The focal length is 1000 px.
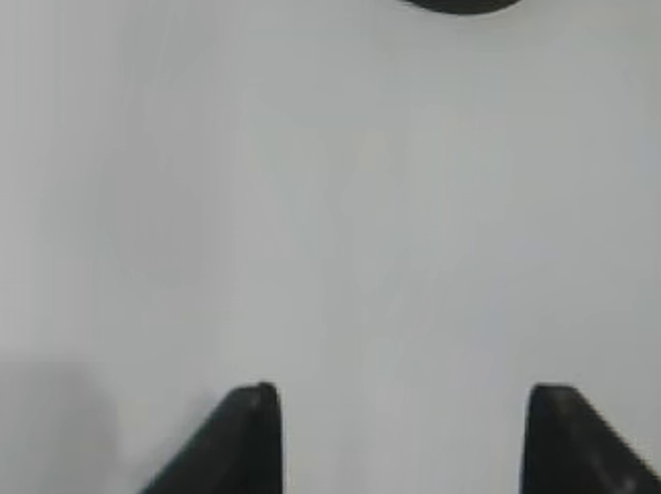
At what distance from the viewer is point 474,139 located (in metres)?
0.40

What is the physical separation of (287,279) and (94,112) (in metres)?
0.11

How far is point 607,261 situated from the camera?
0.38 metres

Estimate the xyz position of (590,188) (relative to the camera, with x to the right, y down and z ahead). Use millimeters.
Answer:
(103, -23, 392)

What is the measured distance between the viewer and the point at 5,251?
1.223ft

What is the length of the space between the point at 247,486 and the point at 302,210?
0.29m

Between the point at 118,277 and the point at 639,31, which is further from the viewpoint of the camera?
the point at 639,31

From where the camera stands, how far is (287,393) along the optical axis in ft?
1.14

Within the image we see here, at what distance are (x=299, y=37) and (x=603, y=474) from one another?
0.35 metres

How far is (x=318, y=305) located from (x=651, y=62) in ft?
0.61

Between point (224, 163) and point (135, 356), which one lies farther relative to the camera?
point (224, 163)

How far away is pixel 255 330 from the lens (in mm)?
360

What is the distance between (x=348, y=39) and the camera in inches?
16.77

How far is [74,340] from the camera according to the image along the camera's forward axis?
356 mm

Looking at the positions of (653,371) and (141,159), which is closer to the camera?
(653,371)

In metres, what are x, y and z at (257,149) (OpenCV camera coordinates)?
(-0.029, -0.039, 0.397)

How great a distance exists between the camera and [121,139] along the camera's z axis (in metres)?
0.40

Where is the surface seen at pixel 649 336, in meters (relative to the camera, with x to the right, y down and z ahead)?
(0.116, 0.032, 0.362)

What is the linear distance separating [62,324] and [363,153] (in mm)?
131

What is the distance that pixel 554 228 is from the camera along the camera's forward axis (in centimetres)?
38.3
